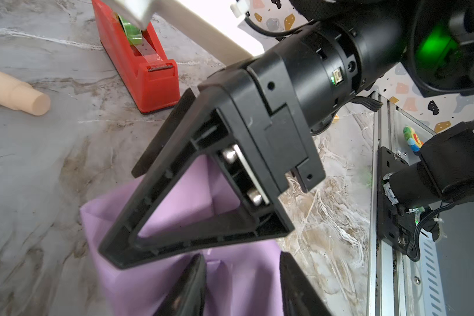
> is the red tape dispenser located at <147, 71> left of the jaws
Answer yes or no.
Yes.
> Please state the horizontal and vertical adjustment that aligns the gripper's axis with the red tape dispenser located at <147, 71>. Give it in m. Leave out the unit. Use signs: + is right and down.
[-0.109, -0.067]
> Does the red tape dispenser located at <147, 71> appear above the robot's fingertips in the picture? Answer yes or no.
Yes.
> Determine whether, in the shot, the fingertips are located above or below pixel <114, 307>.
Above.
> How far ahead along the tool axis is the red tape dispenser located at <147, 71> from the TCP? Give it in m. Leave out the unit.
0.188
